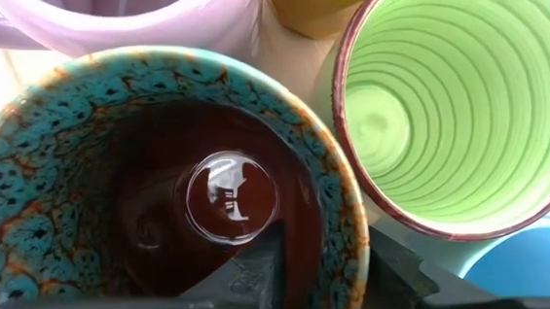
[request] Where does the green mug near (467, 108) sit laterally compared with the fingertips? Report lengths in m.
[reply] right 0.068 meters
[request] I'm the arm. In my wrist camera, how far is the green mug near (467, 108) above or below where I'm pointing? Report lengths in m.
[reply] up 0.035 meters
